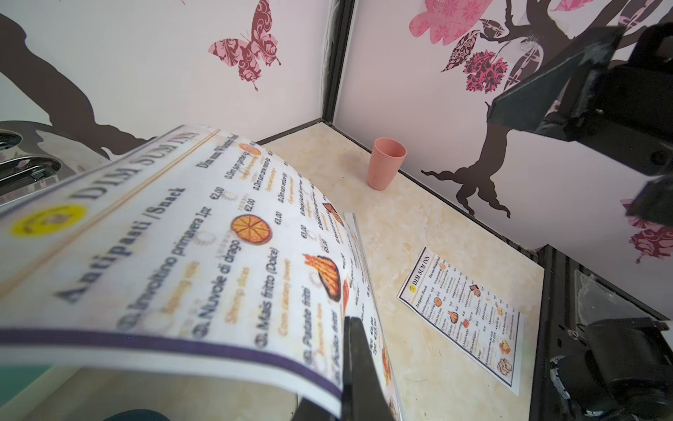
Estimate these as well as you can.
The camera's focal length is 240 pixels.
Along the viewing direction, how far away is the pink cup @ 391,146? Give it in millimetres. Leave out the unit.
574
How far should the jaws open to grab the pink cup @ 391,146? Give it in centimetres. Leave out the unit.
6.9
